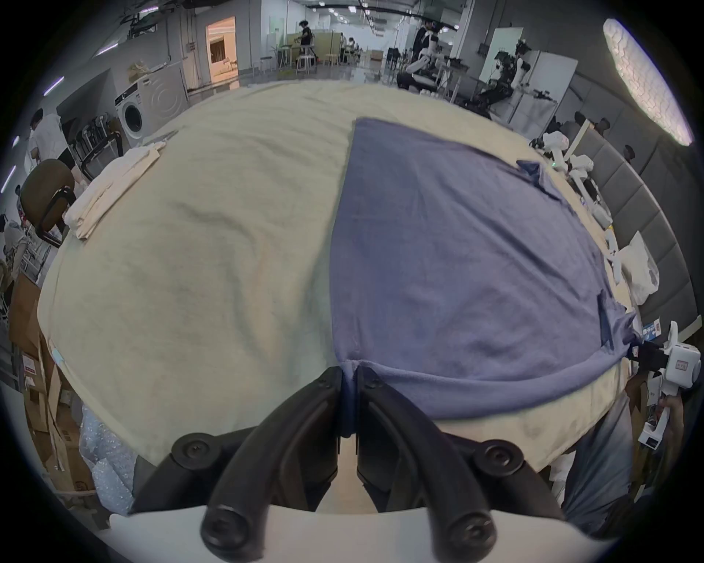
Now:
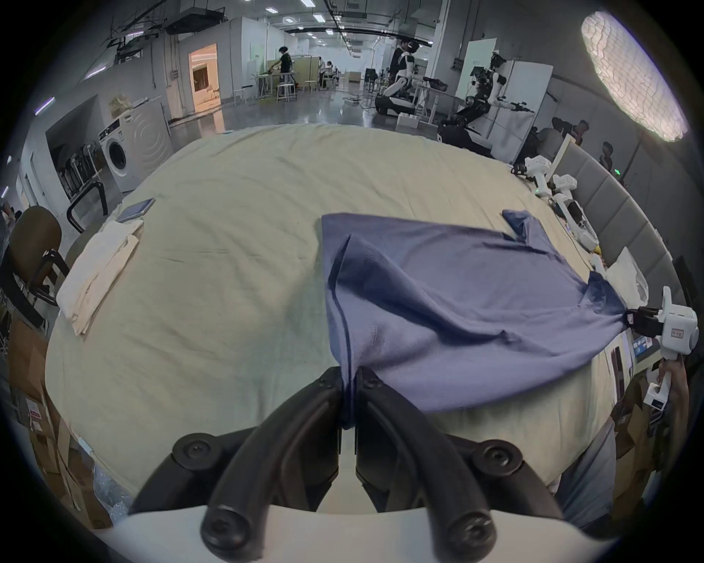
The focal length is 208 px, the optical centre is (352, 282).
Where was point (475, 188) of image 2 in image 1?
[492, 142]
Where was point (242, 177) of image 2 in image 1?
[269, 108]
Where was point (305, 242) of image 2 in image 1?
[331, 142]
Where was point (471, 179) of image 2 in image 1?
[489, 135]
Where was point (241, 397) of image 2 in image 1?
[243, 252]
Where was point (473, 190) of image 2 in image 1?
[491, 142]
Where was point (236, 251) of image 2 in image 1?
[262, 147]
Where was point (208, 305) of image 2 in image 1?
[227, 181]
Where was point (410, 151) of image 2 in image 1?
[430, 106]
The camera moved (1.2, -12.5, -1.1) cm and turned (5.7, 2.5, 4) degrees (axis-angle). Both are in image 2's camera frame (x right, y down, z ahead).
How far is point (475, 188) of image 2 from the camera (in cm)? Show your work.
Match in image 1: (492, 142)
Lens distortion: too large to triangulate
Depth by eye ≈ 49.8 cm
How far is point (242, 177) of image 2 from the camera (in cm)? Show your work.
Match in image 1: (269, 108)
Lens distortion: too large to triangulate
Depth by eye ≈ 40.6 cm
